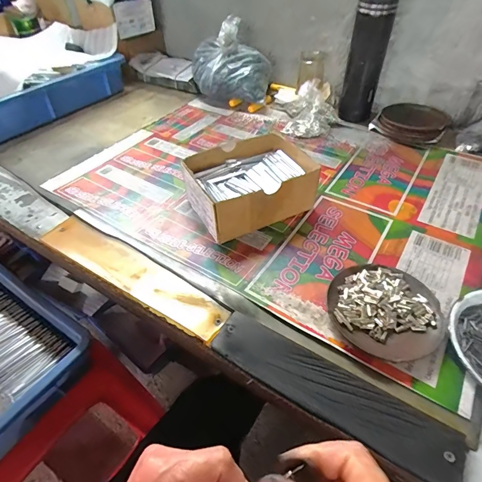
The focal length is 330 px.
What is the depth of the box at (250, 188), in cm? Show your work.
Endpoints: (191, 207), (313, 160)
True span ≈ 18.8 cm
Span in the image = √((313 − 191)² + (207 − 160)²) = 131 px
Depth = focal length × true span ÷ span in the image = 330 × 18.8 ÷ 131 = 47.4 cm
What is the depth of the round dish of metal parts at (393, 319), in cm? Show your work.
Endpoints: (328, 313), (442, 313)
True span ≈ 12.2 cm
Span in the image = 442 − 328 = 114 px
Depth = focal length × true span ÷ span in the image = 330 × 12.2 ÷ 114 = 35.3 cm
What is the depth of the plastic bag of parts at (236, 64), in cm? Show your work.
Endpoints: (228, 15), (228, 101)
True span ≈ 18.7 cm
Span in the image = 101 − 15 = 86 px
Depth = focal length × true span ÷ span in the image = 330 × 18.7 ÷ 86 = 71.8 cm
